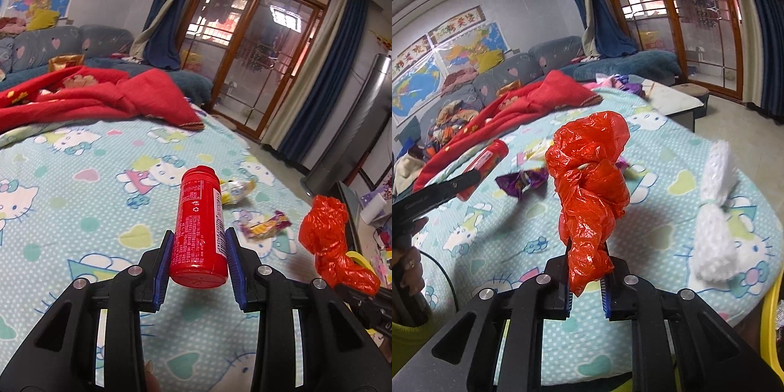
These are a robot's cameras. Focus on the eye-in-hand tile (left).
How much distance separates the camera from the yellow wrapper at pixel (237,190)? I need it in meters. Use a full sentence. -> From the viewpoint of this photo, the yellow wrapper at pixel (237,190) is 0.264 meters away.
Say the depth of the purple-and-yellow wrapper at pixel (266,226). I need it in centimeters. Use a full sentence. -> The camera is separated from the purple-and-yellow wrapper at pixel (266,226) by 25.4 centimeters.
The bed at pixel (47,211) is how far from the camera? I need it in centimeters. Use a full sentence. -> The estimated depth of the bed at pixel (47,211) from the camera is 16.7 centimeters.
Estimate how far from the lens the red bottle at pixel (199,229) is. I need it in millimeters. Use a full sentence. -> The camera is separated from the red bottle at pixel (199,229) by 110 millimeters.
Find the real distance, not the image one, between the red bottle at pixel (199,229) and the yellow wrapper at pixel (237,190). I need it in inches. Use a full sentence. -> The direct distance between the red bottle at pixel (199,229) and the yellow wrapper at pixel (237,190) works out to 6.6 inches.
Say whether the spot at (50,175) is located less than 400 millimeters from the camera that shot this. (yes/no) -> yes
